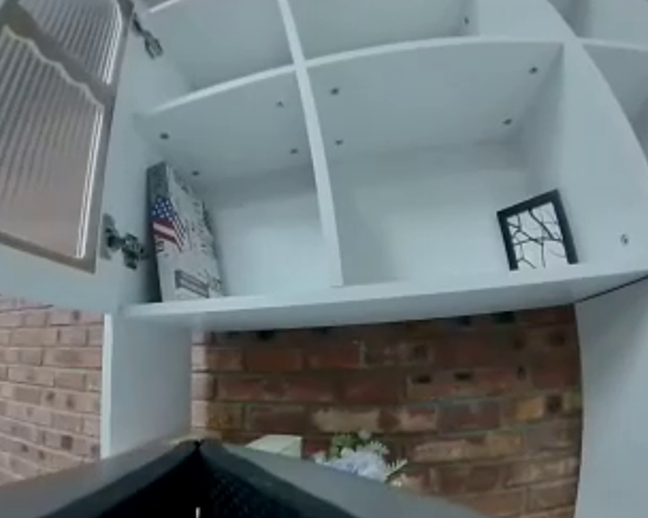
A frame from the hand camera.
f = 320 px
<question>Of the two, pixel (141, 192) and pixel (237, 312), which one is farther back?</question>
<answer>Pixel (141, 192) lies farther out.</answer>
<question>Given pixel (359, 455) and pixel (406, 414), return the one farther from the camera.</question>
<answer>Pixel (406, 414) is further away.</answer>
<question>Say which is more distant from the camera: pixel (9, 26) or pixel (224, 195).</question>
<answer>I think pixel (224, 195).</answer>
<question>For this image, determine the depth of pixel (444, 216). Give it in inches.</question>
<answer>Its depth is about 23 in.</answer>
